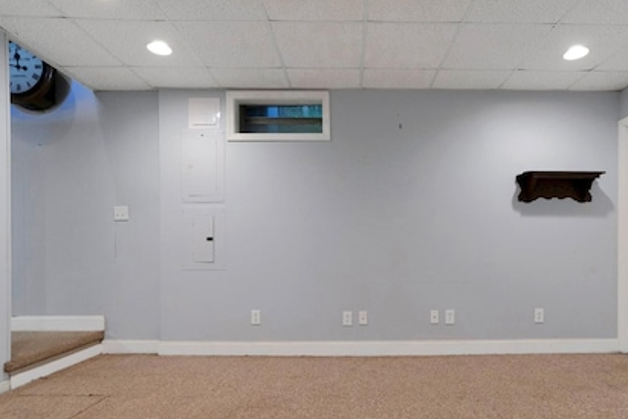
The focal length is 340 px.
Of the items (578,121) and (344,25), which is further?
(578,121)

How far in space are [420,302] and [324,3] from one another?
7.86 ft

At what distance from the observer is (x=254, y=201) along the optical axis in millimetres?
3289

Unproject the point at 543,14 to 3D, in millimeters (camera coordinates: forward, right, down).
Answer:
(2108, 1446, -1196)

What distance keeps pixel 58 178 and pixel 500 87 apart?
4.22 m

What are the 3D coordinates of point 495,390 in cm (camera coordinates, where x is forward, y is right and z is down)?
(203, 123, 122)

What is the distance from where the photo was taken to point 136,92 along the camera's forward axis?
142 inches

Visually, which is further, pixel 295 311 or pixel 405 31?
pixel 295 311

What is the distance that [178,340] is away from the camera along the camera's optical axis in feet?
10.4

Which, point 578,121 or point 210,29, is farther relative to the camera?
point 578,121

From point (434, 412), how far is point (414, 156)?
217cm

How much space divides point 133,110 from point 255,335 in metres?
2.42

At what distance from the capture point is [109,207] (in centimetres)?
352

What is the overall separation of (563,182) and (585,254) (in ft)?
2.33

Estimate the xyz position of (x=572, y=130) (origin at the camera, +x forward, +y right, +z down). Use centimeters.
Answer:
(303, 245, -73)

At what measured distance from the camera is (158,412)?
1996 mm

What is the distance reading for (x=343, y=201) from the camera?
10.5 feet

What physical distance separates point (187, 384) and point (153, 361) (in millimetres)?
756

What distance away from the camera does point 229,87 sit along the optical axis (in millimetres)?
3374

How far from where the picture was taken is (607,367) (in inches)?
91.8

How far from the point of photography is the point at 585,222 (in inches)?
114
